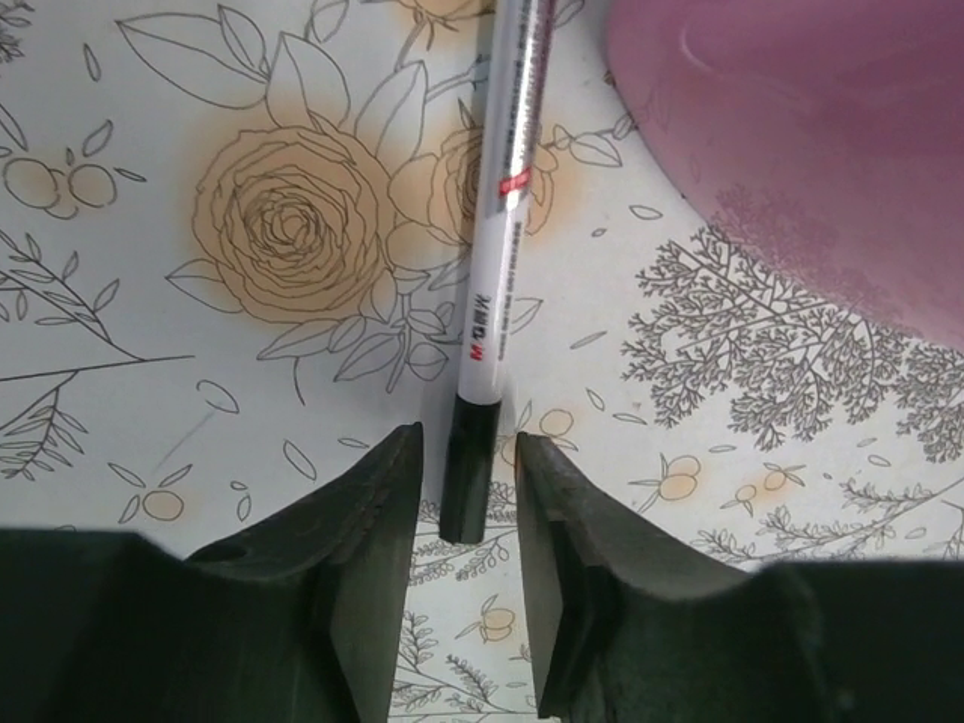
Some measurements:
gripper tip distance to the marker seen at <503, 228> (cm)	5.1
